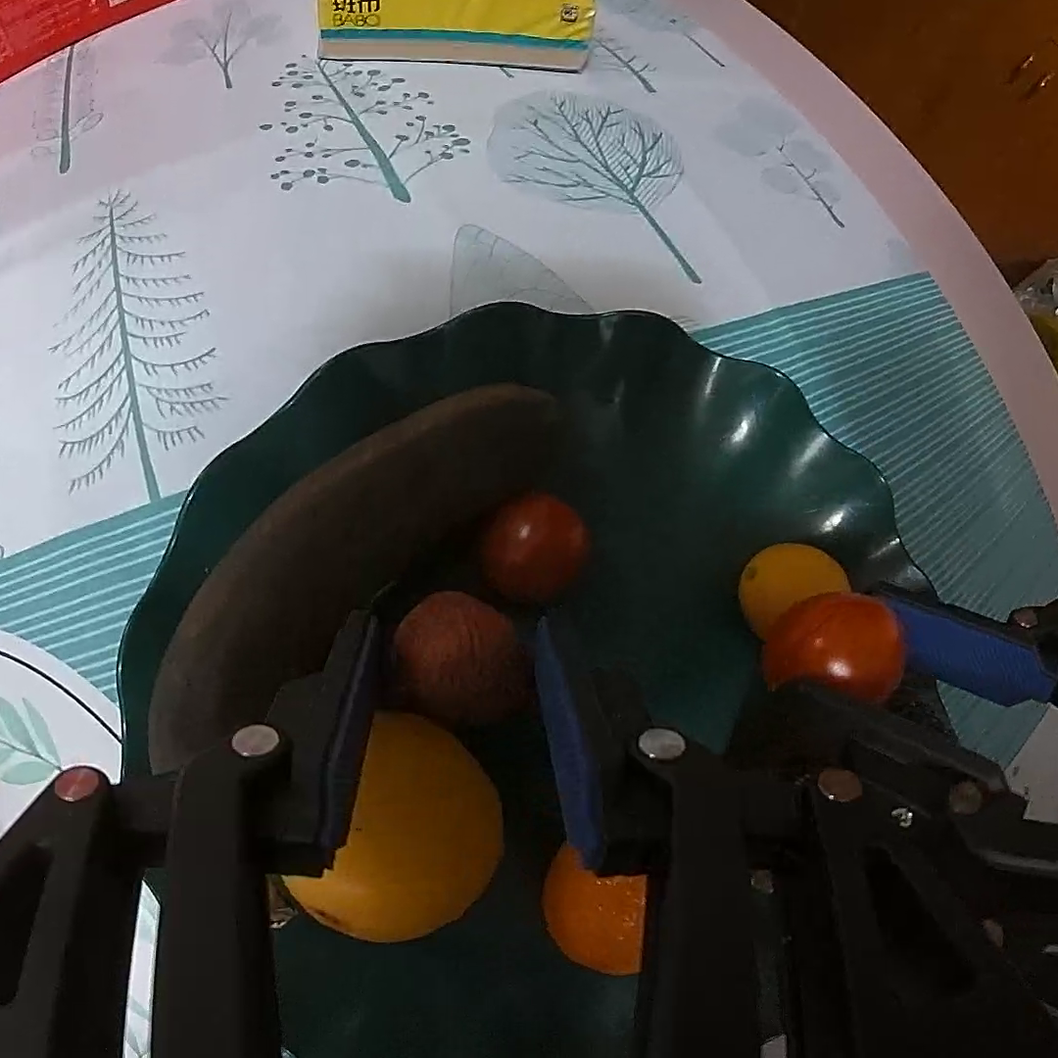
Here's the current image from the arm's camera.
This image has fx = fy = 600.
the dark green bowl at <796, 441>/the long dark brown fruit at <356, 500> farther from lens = dark green bowl
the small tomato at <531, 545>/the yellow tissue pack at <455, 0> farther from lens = yellow tissue pack
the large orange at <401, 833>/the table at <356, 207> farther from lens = table
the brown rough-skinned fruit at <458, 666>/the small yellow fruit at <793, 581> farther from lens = small yellow fruit
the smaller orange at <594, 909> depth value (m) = 0.103
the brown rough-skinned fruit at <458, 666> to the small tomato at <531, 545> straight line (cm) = 4.0
